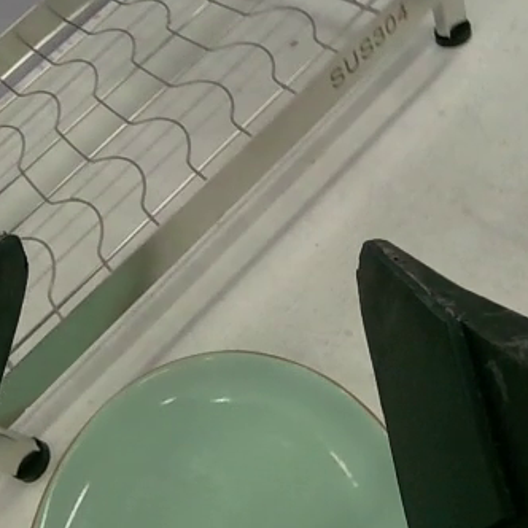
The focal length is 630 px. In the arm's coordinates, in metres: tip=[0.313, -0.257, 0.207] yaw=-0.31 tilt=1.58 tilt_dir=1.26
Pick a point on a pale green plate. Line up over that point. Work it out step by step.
Pale green plate: at (234, 454)
Spot straight below the gripper: (355, 460)
Error right in the image ≈ -0.060 m
Error up in the image ≈ 0.011 m
Image right, in the arm's axes = (cos(yaw), sin(yaw)) = (cos(-0.31), sin(-0.31)) = (0.952, -0.305)
Image up, in the arm's axes = (-sin(yaw), cos(yaw)) = (0.305, 0.952)
Move = error right × image right + error up × image up = -0.060 × (0.952, -0.305) + 0.011 × (0.305, 0.952) = (-0.054, 0.029) m
Target = tip + move = (0.313, -0.257) + (-0.054, 0.029) = (0.259, -0.228) m
Length of the move = √((-0.054)² + 0.029²) = 0.061 m
Lined up before moving (within 0.02 m)? 0.061 ≥ 0.02, so no
